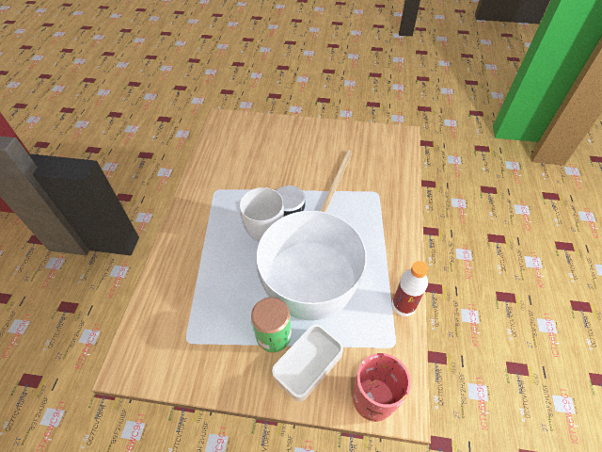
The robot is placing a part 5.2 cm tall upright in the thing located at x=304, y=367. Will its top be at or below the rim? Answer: No
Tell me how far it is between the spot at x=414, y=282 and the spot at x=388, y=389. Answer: Around 21.5 cm
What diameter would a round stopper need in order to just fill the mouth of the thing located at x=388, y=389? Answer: Around 8.1 cm
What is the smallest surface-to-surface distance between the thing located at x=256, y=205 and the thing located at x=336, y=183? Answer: Around 10.4 cm
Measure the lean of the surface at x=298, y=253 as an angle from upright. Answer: Around 90 deg
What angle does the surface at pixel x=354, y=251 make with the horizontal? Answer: Around 82 deg
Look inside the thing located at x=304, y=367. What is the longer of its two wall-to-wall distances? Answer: Around 13.0 cm
